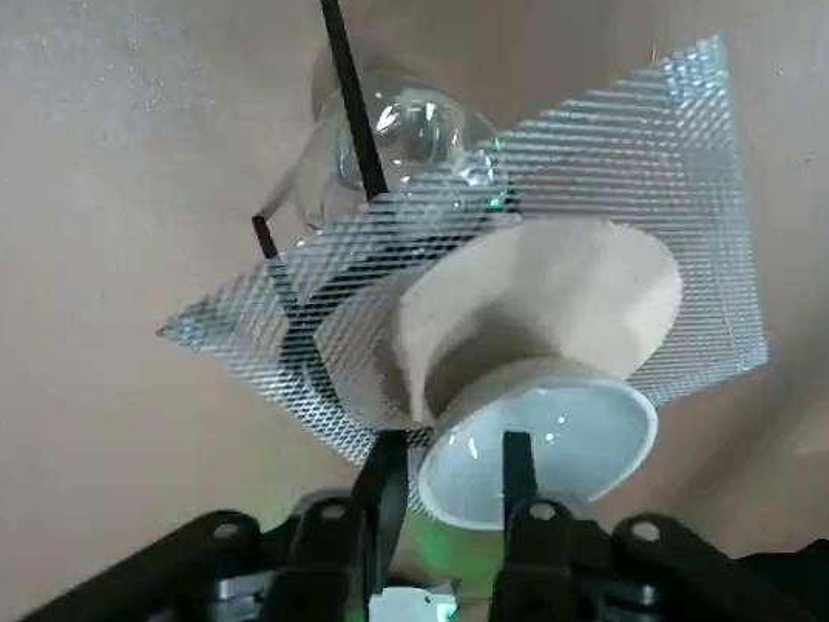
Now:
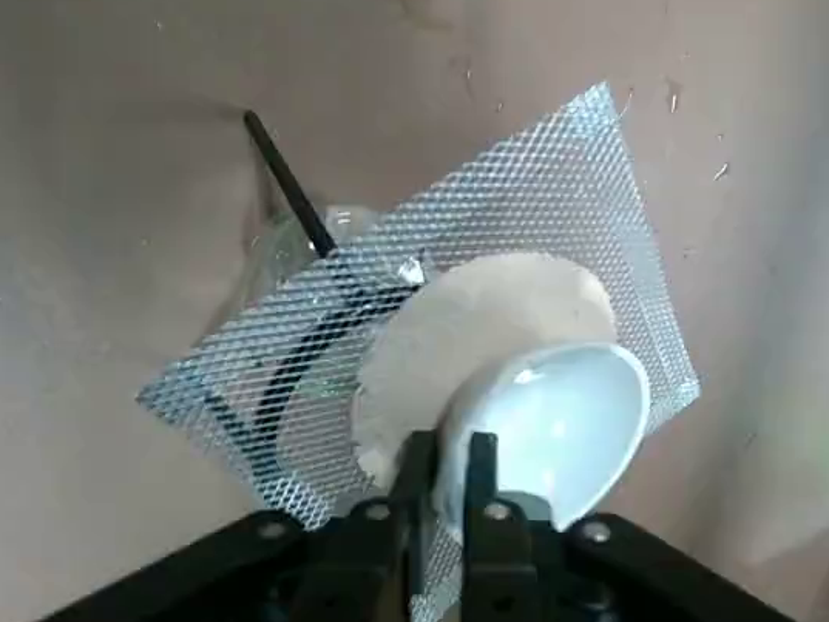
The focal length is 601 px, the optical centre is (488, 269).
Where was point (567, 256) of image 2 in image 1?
[636, 226]
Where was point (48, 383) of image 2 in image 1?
[134, 225]
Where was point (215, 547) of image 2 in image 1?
on the gripper
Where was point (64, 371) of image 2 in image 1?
[146, 215]
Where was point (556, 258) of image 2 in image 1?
[622, 227]
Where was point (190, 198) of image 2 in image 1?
[258, 57]
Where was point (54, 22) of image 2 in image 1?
out of view
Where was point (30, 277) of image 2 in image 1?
[107, 126]
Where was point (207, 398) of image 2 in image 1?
[232, 332]
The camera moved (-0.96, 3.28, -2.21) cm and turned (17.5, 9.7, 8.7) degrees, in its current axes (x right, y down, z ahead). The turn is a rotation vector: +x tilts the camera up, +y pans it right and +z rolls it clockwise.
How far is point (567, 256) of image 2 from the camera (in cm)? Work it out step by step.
In image 1: (636, 226)
Lens distortion: small
Corrected for the turn = (636, 226) rotated by (-17.5, -9.7, -8.7) degrees = (539, 396)
Disparity in y = 396 - 256 = 140 px
Pixels from centre = 396 - 269 = 127 px
Depth = (focal length * move down - pixels from centre * move ahead) / disparity = (601 * 3.28 - 127 * (-2.21)) / 140 = (1971.28 - (-280.67)) / 140 = 2251.95 / 140 = 16.1 cm
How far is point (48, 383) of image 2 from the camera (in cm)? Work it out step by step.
In image 1: (134, 225)
Lens distortion: small
Corrected for the turn = (134, 225) rotated by (-17.5, -9.7, -8.7) degrees = (-28, 491)
Disparity in y = 491 - 383 = 108 px
Pixels from centre = 491 - 269 = 222 px
Depth = (focal length * move down - pixels from centre * move ahead) / disparity = (601 * 3.28 - 222 * (-2.21)) / 108 = (1971.28 - (-490.62)) / 108 = 2461.9 / 108 = 22.8 cm
